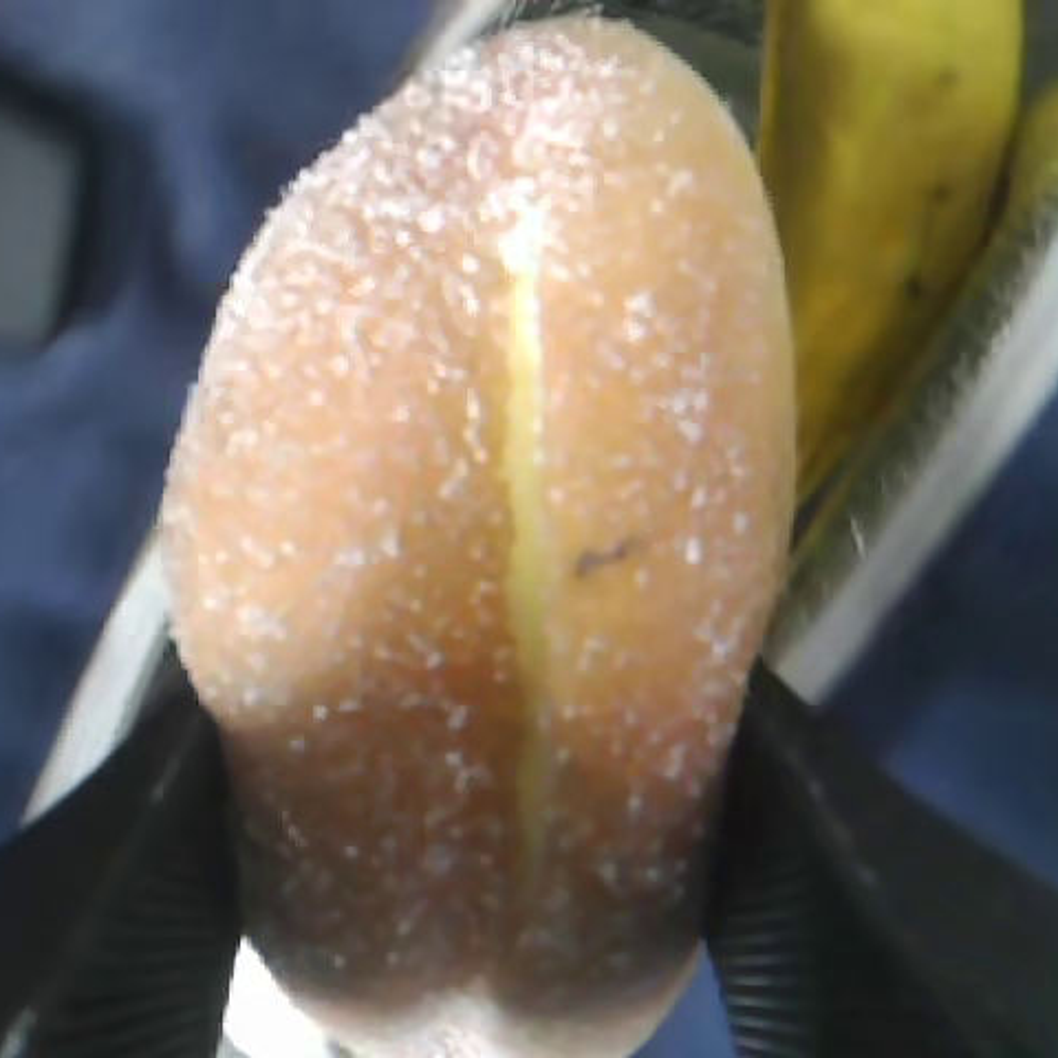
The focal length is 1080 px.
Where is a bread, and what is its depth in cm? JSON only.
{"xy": [477, 505], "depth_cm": 8.0}
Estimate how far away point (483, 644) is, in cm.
8.2
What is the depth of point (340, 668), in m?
0.084
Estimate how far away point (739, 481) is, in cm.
8.5
